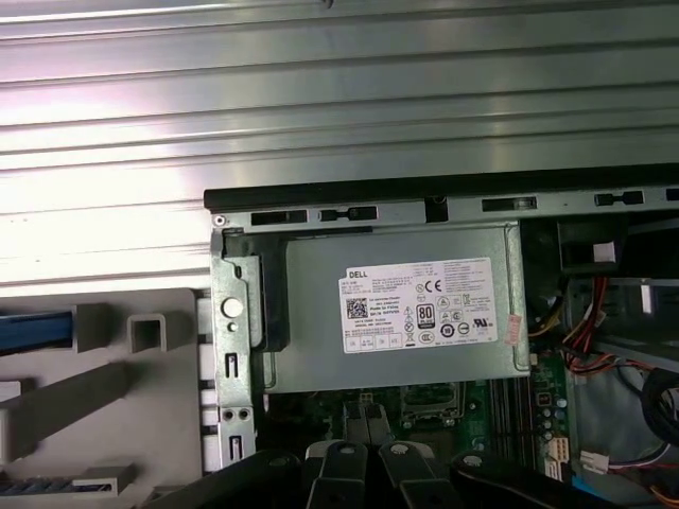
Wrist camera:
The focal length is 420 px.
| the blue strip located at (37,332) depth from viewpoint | 29.0 cm |
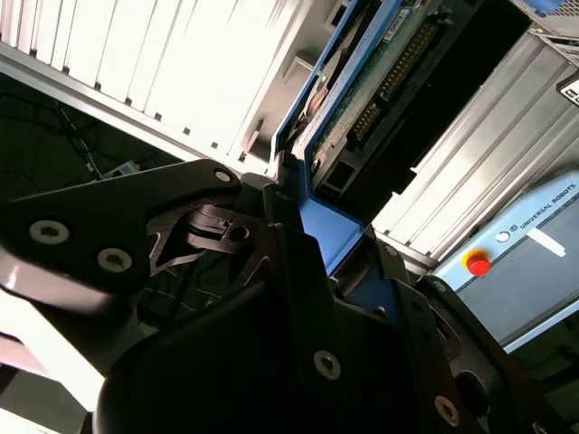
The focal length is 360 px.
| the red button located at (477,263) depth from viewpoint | 49.2 cm |
